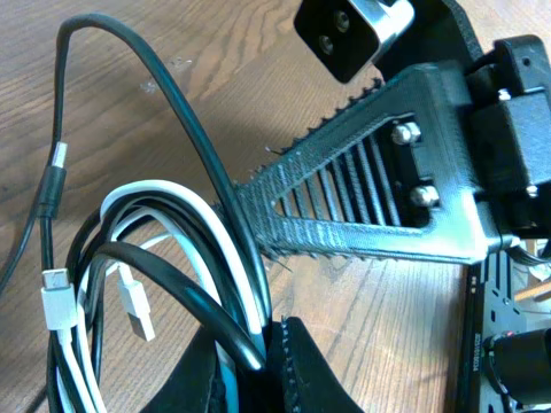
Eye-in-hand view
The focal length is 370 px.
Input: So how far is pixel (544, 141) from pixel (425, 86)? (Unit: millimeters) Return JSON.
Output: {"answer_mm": 37}
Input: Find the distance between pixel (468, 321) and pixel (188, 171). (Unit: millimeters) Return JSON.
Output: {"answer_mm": 343}
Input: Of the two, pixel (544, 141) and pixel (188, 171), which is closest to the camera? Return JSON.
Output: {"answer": "pixel (544, 141)"}
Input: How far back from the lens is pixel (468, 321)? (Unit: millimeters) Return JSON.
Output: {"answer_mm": 420}
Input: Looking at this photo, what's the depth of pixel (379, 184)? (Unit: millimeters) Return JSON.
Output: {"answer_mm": 120}
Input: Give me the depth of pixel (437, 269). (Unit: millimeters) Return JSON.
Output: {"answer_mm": 459}
